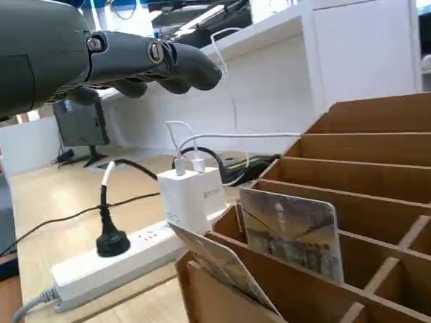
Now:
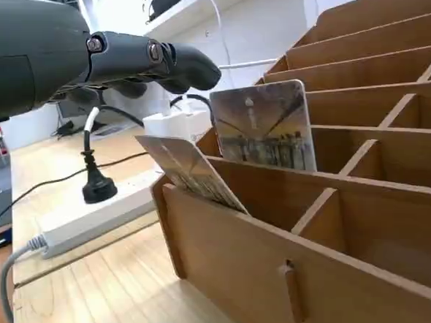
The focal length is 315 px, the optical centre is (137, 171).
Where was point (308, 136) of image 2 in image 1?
[336, 250]
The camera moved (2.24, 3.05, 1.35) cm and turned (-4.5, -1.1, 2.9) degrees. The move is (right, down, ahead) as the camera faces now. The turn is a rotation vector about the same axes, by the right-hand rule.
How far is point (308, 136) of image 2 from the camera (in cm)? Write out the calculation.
Match in image 1: (336, 250)
Lens distortion: small
Corrected for the turn = (336, 250) rotated by (4.5, 1.1, -2.9) degrees = (345, 215)
Shift in y = 215 - 136 = 79 px
Pixels from centre = 215 - 171 = 44 px
Depth = (focal length * move down - pixels from centre * move ahead) / shift = (315 * 3.05 - 44 * 1.35) / 79 = (960.75 - 59.4) / 79 = 901.35 / 79 = 11.4 cm
